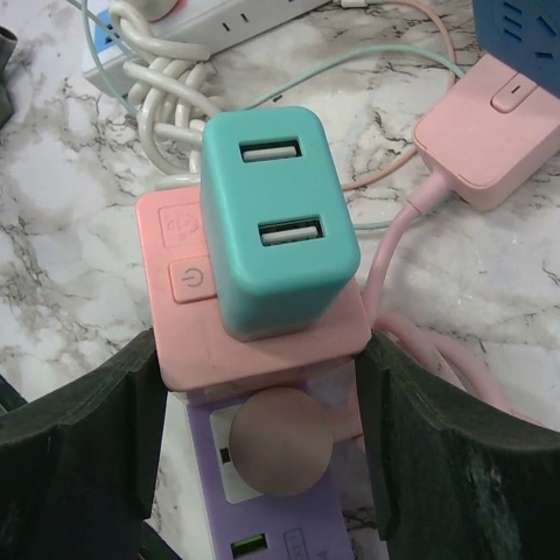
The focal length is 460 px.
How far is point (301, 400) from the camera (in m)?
0.167
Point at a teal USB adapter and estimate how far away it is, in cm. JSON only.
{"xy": [284, 250], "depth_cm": 9.4}
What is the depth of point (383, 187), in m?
0.223
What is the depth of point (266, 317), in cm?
10.6
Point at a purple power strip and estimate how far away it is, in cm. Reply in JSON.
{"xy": [263, 527], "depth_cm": 16.2}
